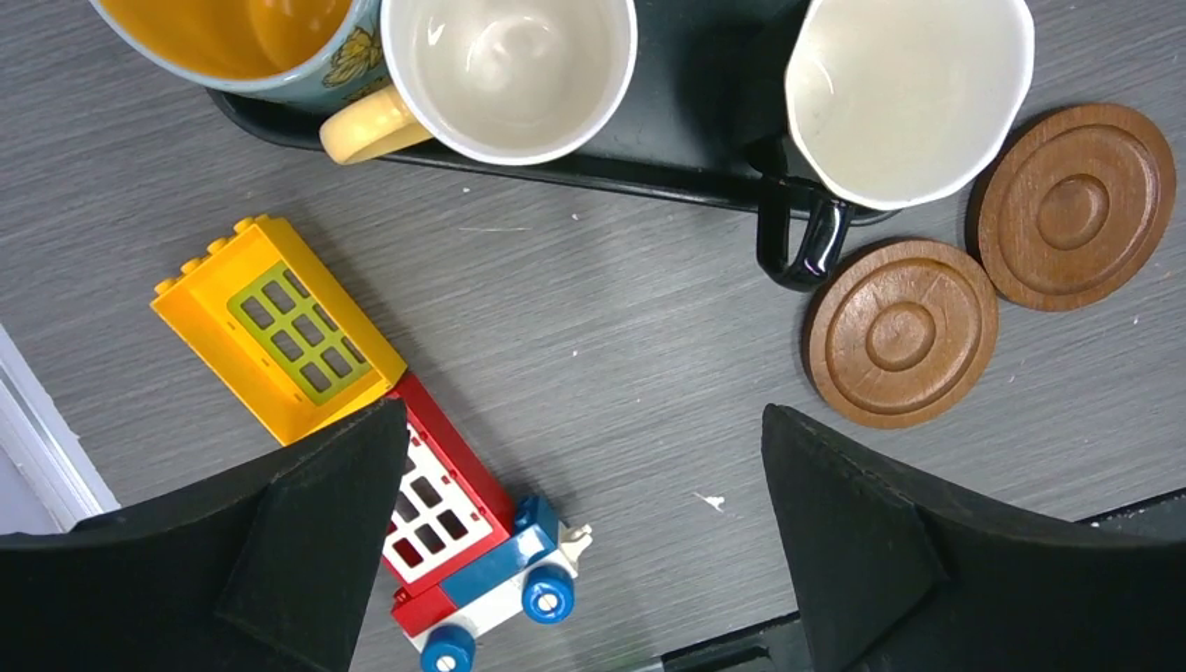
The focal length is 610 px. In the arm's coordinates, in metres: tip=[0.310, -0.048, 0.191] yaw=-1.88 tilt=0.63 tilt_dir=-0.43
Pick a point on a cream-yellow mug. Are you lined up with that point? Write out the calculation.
Cream-yellow mug: at (512, 69)
Where the gripper would land if lowered straight down: (560, 291)
Gap right in the picture ≈ -0.020 m
Gap up in the picture ≈ 0.107 m
Picture right, in the arm's axes = (cos(yaw), sin(yaw)) = (cos(-1.88), sin(-1.88)) = (-0.304, -0.953)
Picture up, in the arm's axes = (-sin(yaw), cos(yaw)) = (0.953, -0.304)
Move = gap right · picture right + gap up · picture up = -0.020 · (-0.304, -0.953) + 0.107 · (0.953, -0.304) = (0.108, -0.013) m
Target = tip + move = (0.310, -0.048) + (0.108, -0.013) = (0.418, -0.061) m
Length of the move = √(0.108² + (-0.013)²) = 0.109 m
Lined up (within 0.02 m)? 0.109 ≥ 0.02, so no
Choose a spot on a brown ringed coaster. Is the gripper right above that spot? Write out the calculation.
Brown ringed coaster: at (904, 322)
Where the gripper would land if lowered straight down: (560, 291)
Gap right in the picture ≈ 0.191 m
Gap up in the picture ≈ -0.020 m
Picture right, in the arm's axes = (cos(yaw), sin(yaw)) = (cos(-1.88), sin(-1.88)) = (-0.304, -0.953)
Picture up, in the arm's axes = (-sin(yaw), cos(yaw)) = (0.953, -0.304)
Move = gap right · picture right + gap up · picture up = 0.191 · (-0.304, -0.953) + (-0.020) · (0.953, -0.304) = (-0.077, -0.176) m
Target = tip + move = (0.310, -0.048) + (-0.077, -0.176) = (0.233, -0.224) m
Length of the move = √((-0.077)² + (-0.176)²) = 0.192 m
Lined up (within 0.02 m)? 0.192 ≥ 0.02, so no
